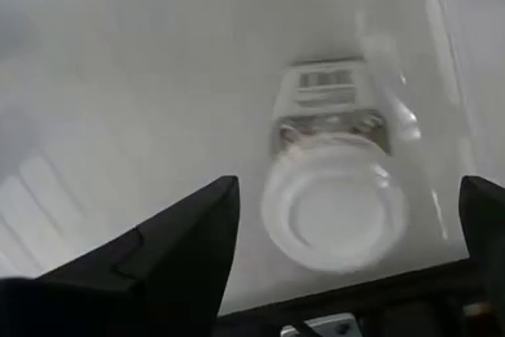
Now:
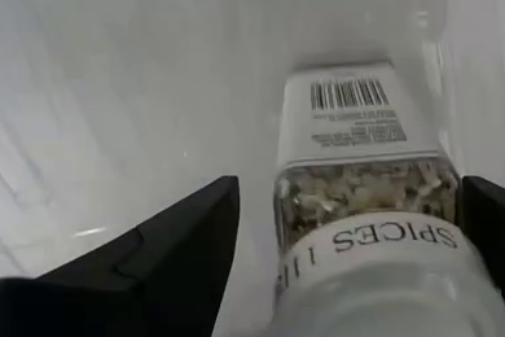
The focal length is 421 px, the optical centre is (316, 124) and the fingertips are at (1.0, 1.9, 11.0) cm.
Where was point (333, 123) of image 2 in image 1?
[311, 94]
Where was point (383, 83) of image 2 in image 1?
[352, 72]
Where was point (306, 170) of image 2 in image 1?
[290, 119]
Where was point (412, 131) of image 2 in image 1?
[363, 97]
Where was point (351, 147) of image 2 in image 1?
[320, 106]
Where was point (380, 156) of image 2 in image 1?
[338, 110]
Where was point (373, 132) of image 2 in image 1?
[336, 98]
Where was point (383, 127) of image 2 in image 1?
[344, 95]
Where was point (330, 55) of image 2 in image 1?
[317, 53]
